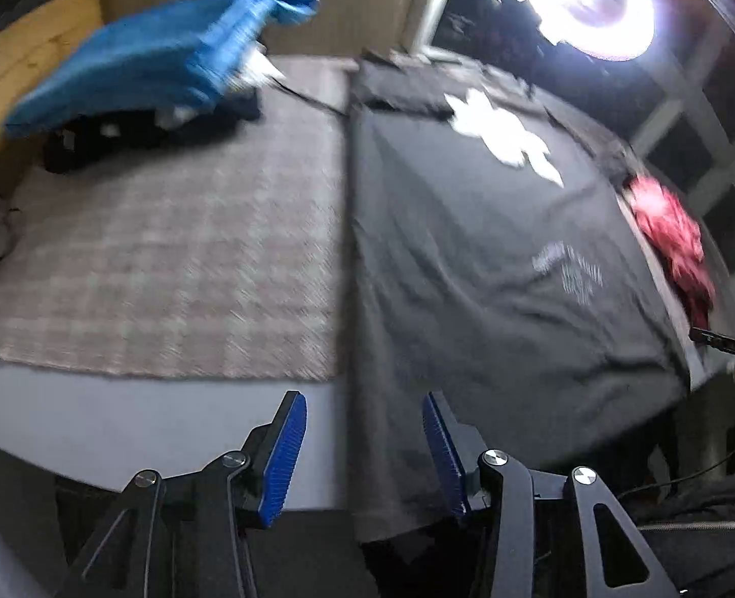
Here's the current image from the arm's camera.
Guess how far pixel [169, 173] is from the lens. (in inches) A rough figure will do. The range from the camera to pixel [169, 173] is 8 in.
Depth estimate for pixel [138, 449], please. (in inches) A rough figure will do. In camera coordinates, pixel [138, 449] has a depth of 5 in.
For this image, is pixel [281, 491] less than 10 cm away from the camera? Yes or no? yes
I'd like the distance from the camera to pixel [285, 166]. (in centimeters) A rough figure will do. Pixel [285, 166] has a depth from the camera of 24 cm.
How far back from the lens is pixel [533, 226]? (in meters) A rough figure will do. From the viewpoint of this photo, pixel [533, 226] is 0.27 m away.
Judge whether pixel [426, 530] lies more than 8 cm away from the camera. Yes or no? yes
